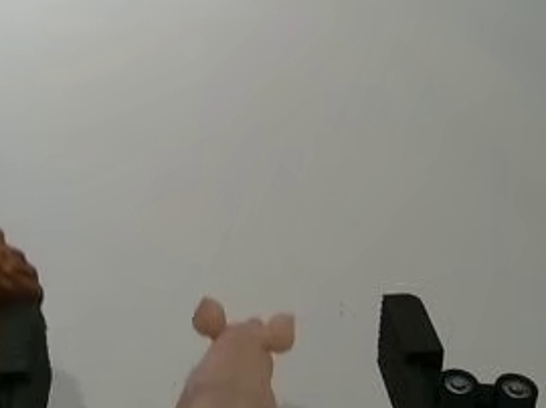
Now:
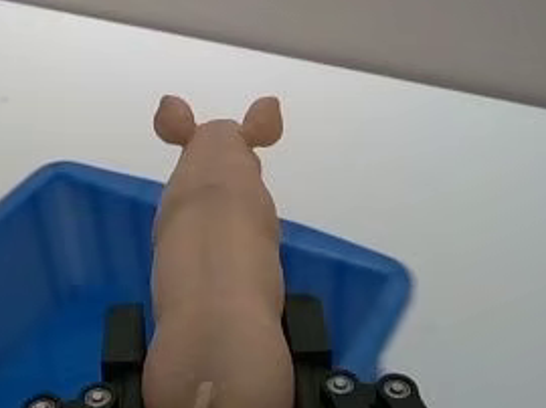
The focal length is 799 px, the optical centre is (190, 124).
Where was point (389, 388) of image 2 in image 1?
on the gripper
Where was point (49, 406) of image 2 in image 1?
on the gripper
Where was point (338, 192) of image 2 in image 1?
out of view
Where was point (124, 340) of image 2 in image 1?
on the gripper
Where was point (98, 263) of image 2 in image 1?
out of view
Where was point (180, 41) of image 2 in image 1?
out of view
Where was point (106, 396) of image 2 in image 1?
on the gripper
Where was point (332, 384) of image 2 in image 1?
on the gripper
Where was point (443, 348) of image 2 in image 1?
out of view
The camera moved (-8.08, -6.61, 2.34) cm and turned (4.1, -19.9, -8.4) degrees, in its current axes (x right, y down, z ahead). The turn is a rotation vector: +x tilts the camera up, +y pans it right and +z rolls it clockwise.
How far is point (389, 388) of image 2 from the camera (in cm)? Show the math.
Same point in image 1: it moves with the camera, so can't triangulate
Depth ≈ 13.9 cm
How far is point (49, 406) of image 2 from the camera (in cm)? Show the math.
Same point in image 1: it moves with the camera, so can't triangulate
Depth ≈ 13.8 cm
